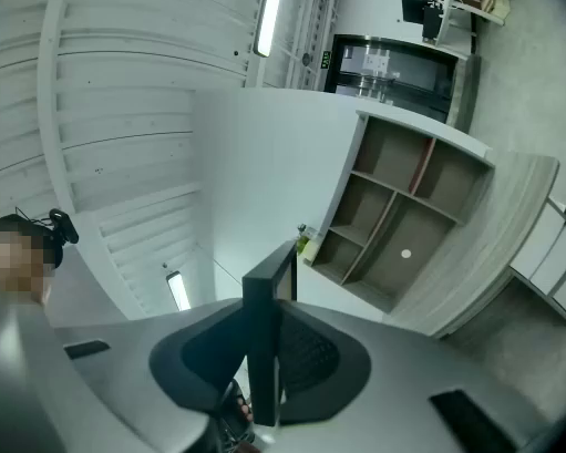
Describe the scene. A tilted wide-angle view shows an indoor space with white walls, a ribbed white ceiling and bright strip lights. There is a wooden-looking unit with open compartments, and a dark-framed window or glass door near the top. Black and grey gripper parts fill the foreground, and a person wearing something dark on their head is partly visible at the left edge.
Which lies at the greater depth: pixel [182, 273] or the shelf @ [408, 207]? Pixel [182, 273], I'd say.
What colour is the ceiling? White.
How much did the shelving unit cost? Can't tell from the photo.
Find out if pixel [369, 152] is farther than 13 inches from the camera Yes
